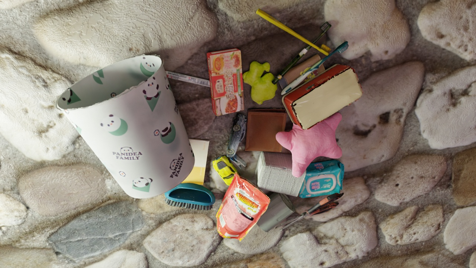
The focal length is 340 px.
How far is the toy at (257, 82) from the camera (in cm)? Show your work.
Edge pixels: (252, 61), (270, 99)
Actual span parallel to the image plane ≈ 10.2 cm
Span in pixels = sqrt((270 - 252)^2 + (99 - 61)^2) = 42 px
Depth = focal length * actual span / span in pixels = 340 * 10.2 / 42 = 82.6 cm
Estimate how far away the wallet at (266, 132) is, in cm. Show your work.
Edge pixels: (265, 108), (265, 151)
Actual span parallel to the image plane ≈ 11.2 cm
Span in pixels = 151 - 108 = 43 px
Depth = focal length * actual span / span in pixels = 340 * 11.2 / 43 = 88.6 cm
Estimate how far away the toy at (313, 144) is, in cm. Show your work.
Edge pixels: (279, 143), (341, 115)
Actual span parallel to the image plane ≈ 17.4 cm
Span in pixels = sqrt((341 - 279)^2 + (143 - 115)^2) = 68 px
Depth = focal length * actual span / span in pixels = 340 * 17.4 / 68 = 87.0 cm
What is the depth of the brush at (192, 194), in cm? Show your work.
Edge pixels: (164, 193), (215, 200)
Actual span parallel to the image plane ≈ 14.3 cm
Span in pixels = sqrt((215 - 164)^2 + (200 - 193)^2) = 51 px
Depth = focal length * actual span / span in pixels = 340 * 14.3 / 51 = 95.3 cm
